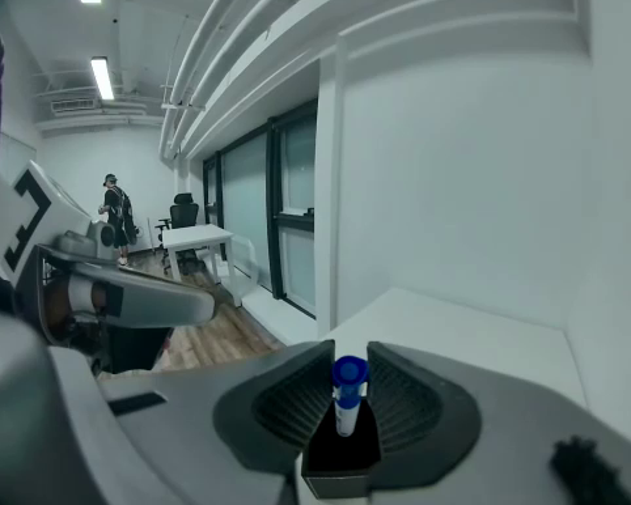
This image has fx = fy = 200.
1. Distance of the desk near x=200, y=237 from the lens? [metres] Round it. Format: JSON
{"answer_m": 1.72}
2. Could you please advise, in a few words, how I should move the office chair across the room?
Push it gently by its backrest.
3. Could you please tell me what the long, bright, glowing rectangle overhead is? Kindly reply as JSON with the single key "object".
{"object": "ceiling light"}
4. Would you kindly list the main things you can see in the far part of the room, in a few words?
Person, office chair, white table, windows, ceiling light, pipes.
5. Say which is nearer to the lens: the surface at x=486, y=155 or the blue cap near x=347, y=376. Format: JSON
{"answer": "blue cap near x=347, y=376"}
